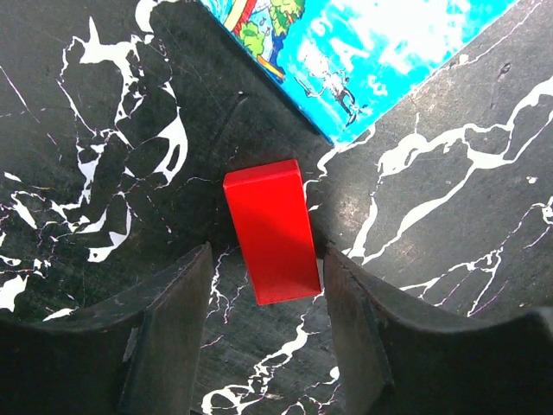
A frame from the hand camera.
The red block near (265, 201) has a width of 28 millimetres.
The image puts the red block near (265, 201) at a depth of 125 millimetres.
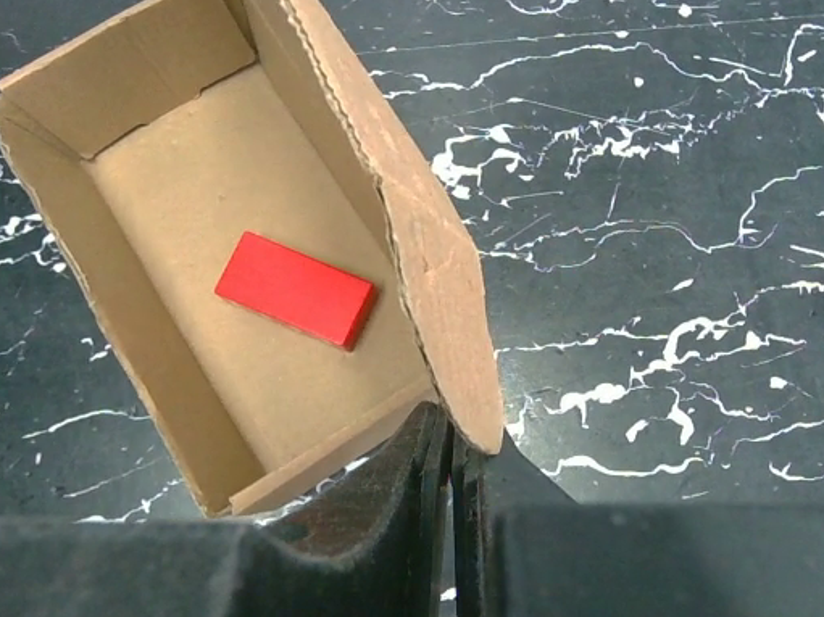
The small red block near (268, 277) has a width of 27 millimetres.
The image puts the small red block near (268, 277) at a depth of 252 millimetres.
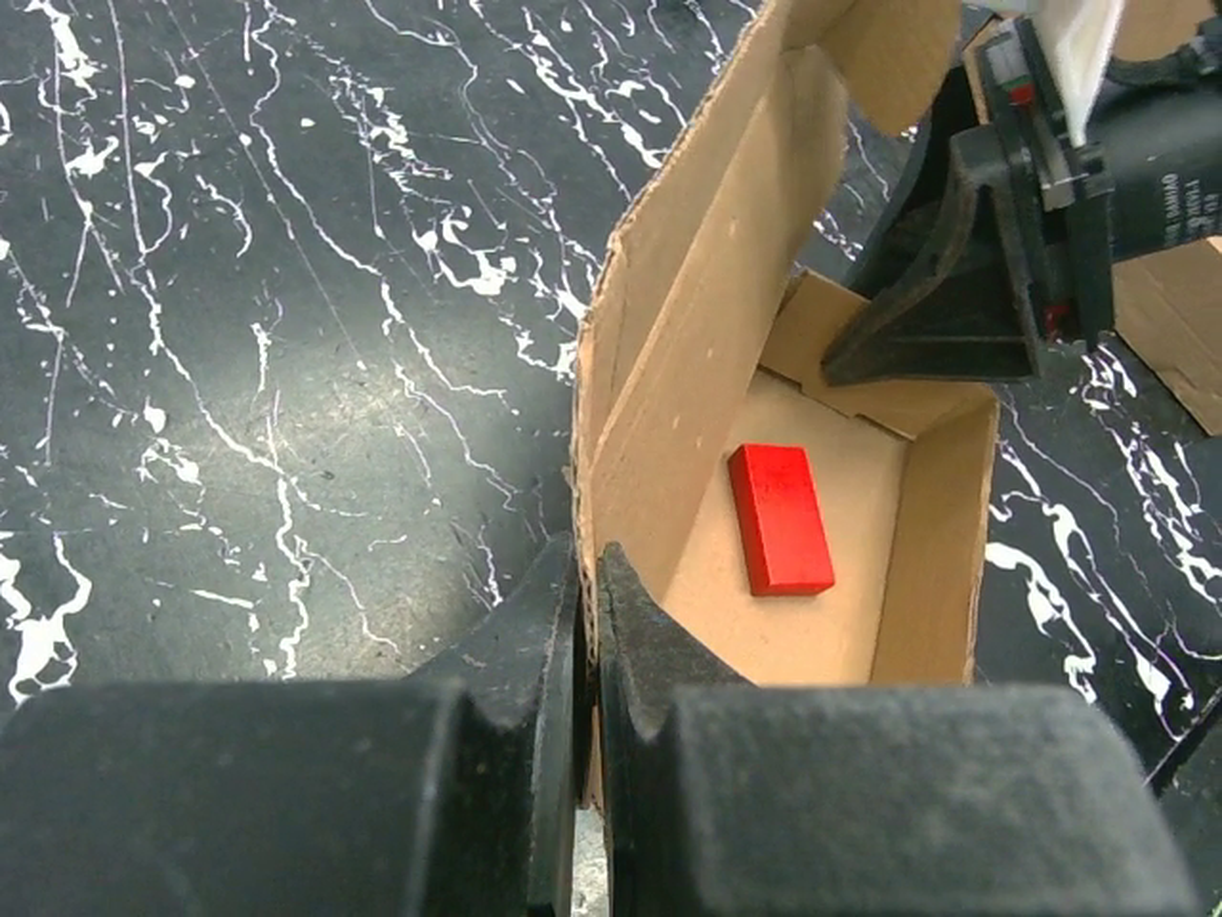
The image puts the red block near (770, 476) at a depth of 288 millimetres.
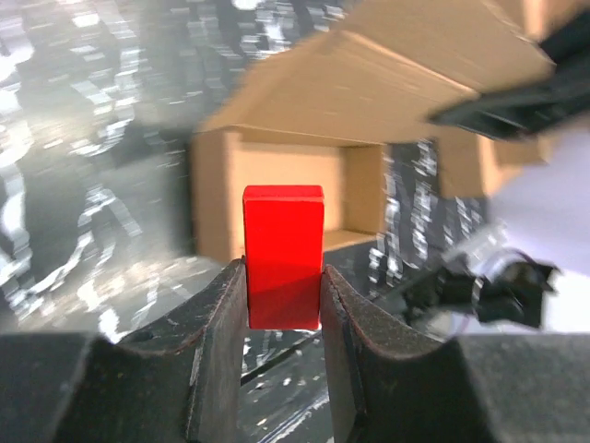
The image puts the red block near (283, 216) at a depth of 124 millimetres.
